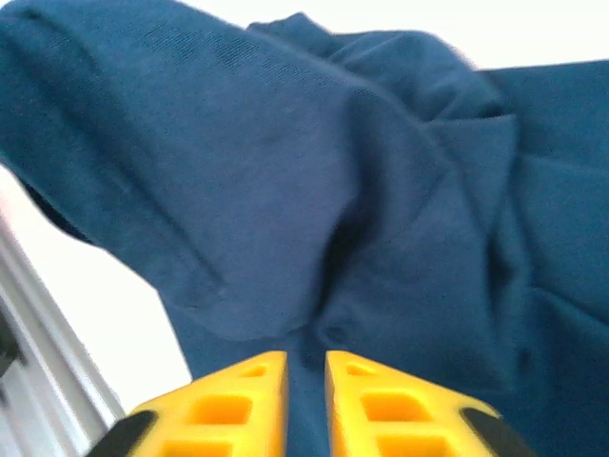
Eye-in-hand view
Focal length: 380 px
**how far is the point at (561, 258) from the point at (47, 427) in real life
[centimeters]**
32.6

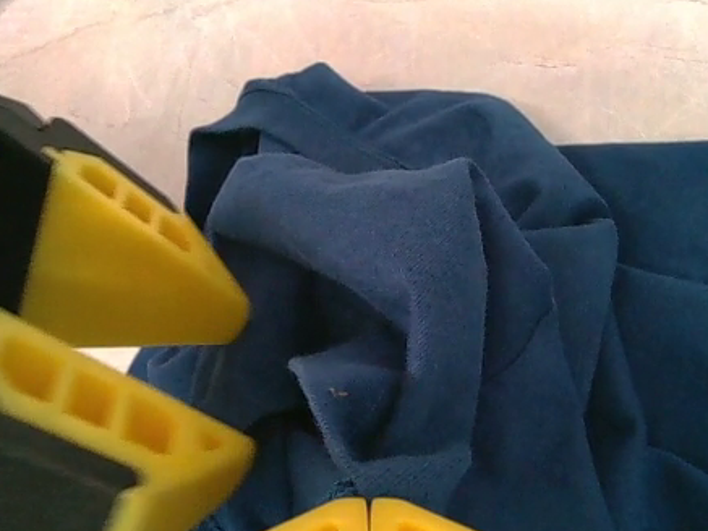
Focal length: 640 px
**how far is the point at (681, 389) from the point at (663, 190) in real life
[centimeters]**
7.6

